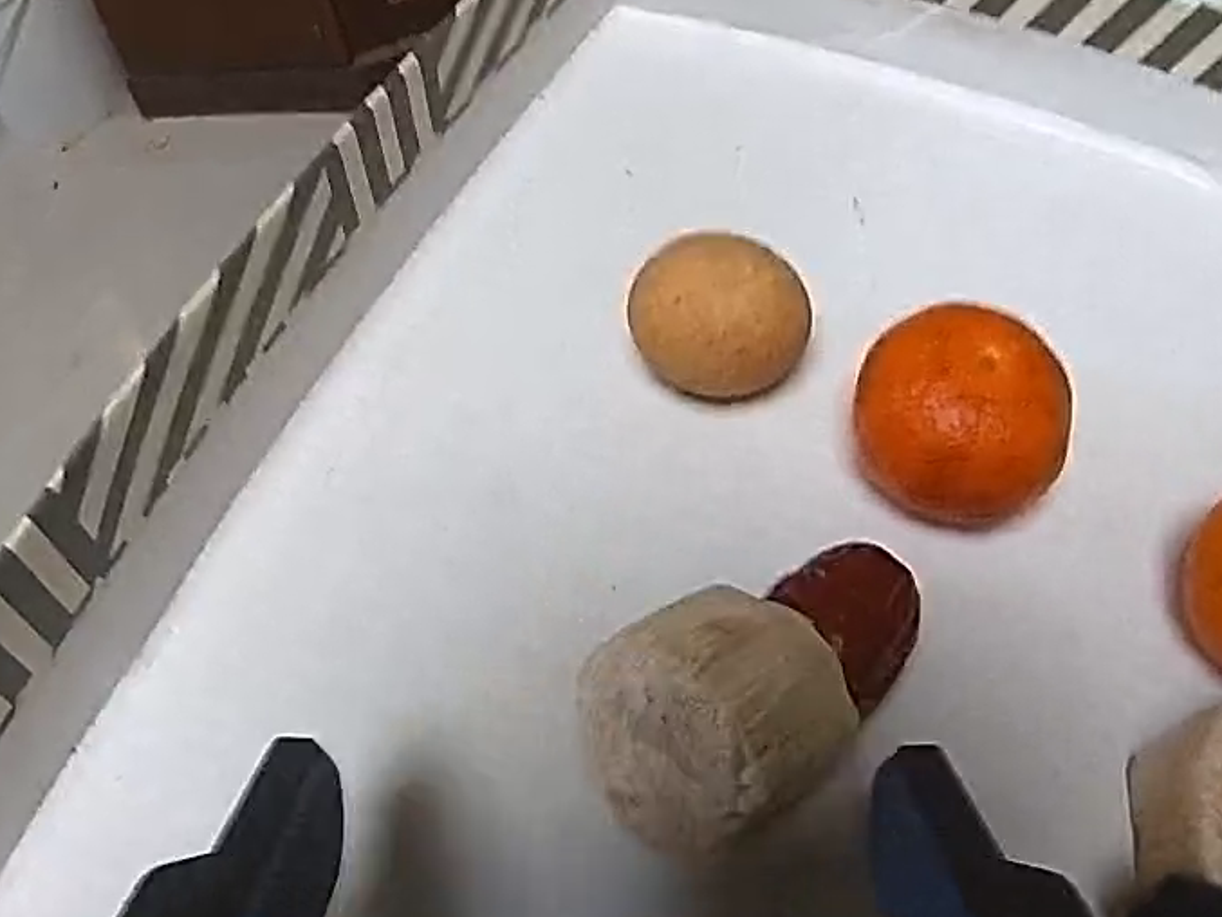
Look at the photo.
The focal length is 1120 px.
Toward the dark red date, the tan round fruit seen at column 721, row 313 must move in the image in this vertical direction: down.
The way the mandarin must go, vertically in the frame, to land at the dark red date is down.
Moving the mandarin over to the tan round fruit seen at column 721, row 313 requires a horizontal shift in the frame to the left.
